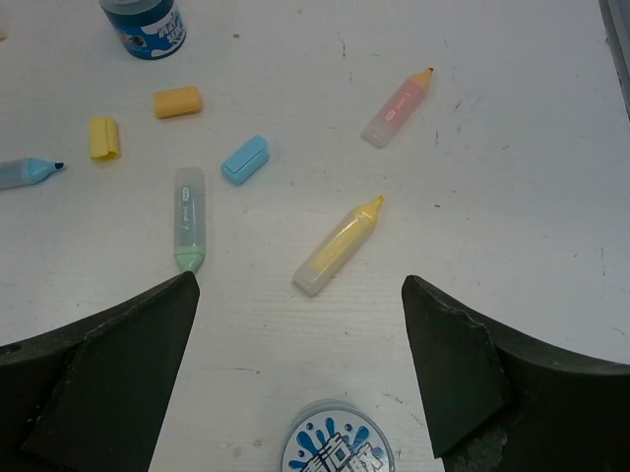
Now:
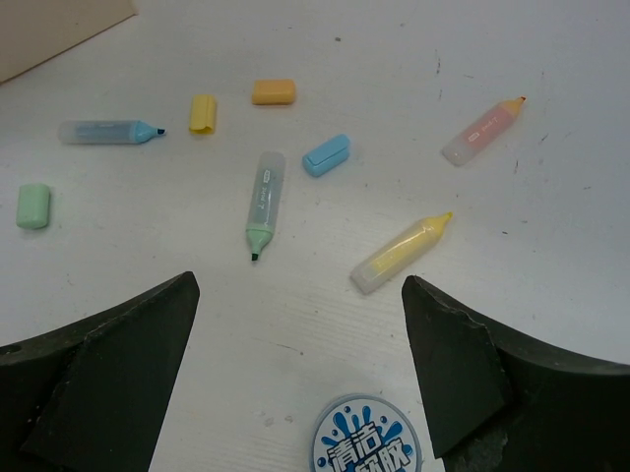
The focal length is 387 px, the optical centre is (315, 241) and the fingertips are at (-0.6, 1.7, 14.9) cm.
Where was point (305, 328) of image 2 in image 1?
[256, 345]
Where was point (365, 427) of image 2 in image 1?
[331, 440]
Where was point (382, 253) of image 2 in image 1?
[321, 250]
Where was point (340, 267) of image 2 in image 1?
[281, 274]
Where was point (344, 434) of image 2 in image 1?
[311, 453]
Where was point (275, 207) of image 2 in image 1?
[201, 225]
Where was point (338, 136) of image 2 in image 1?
[254, 138]
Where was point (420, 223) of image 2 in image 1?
[354, 212]
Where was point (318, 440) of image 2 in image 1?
[285, 465]
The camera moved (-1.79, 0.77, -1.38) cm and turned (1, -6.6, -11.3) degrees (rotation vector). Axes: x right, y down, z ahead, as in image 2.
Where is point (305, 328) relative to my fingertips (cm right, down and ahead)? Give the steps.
Match in image 1: (256, 345)
Lens distortion: small
Without the rotation = (256, 345) rotated by (-1, 6.6, 11.3) degrees = (281, 342)
Disparity in x = 281 - 305 = -24 px
Pixels from centre = 281 - 315 = -34 px
Depth = (focal length * move right - pixels from centre * move ahead) / disparity = (387 * (-1.79) - (-34) * (-1.38)) / (-24) = (-692.73 - 46.92) / (-24) = -739.65 / (-24) = 30.8 cm
Right of the camera = (x - centre x) * depth / focal length = (305 - 315) * 30.8 / 387 = -0.8 cm
Down from the camera = (y - centre y) * depth / focal length = (328 - 241) * 30.8 / 387 = 6.9 cm
From the fingertips = (right, down, depth) - fingertips = (-0.8, 6.9, 30.8) - (-0.6, 1.7, 14.9) = (-0.2, 5.2, 15.9) cm
Would closing now pinch that exact spot? no
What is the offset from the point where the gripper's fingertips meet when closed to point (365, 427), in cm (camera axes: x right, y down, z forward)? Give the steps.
Match in image 1: (331, 440)
Lens distortion: small
Without the rotation = (331, 440) rotated by (-1, 6.6, 11.3) degrees = (335, 453)
Disparity in x = 335 - 365 = -30 px
Pixels from centre = 335 - 315 = 20 px
Depth = (focal length * move right - pixels from centre * move ahead) / disparity = (387 * (-1.79) - 20 * (-1.38)) / (-30) = (-692.73 - (-27.6)) / (-30) = -665.13 / (-30) = 22.2 cm
Right of the camera = (x - centre x) * depth / focal length = (365 - 315) * 22.2 / 387 = 2.9 cm
Down from the camera = (y - centre y) * depth / focal length = (427 - 241) * 22.2 / 387 = 10.7 cm
From the fingertips = (right, down, depth) - fingertips = (2.9, 10.7, 22.2) - (-0.6, 1.7, 14.9) = (3.5, 9.0, 7.3) cm
Would closing now pinch that exact spot? no
